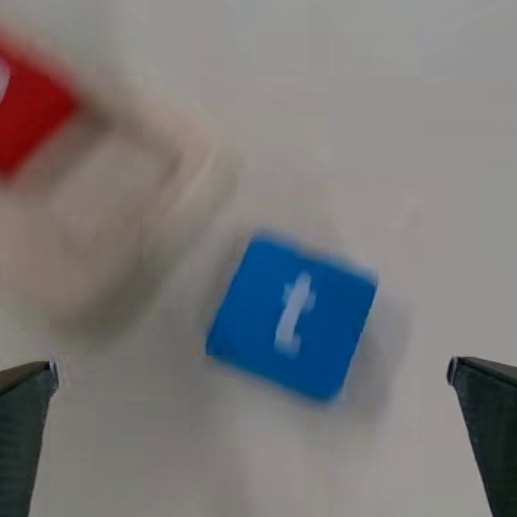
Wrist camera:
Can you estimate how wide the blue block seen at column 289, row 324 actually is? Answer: 3.5 cm
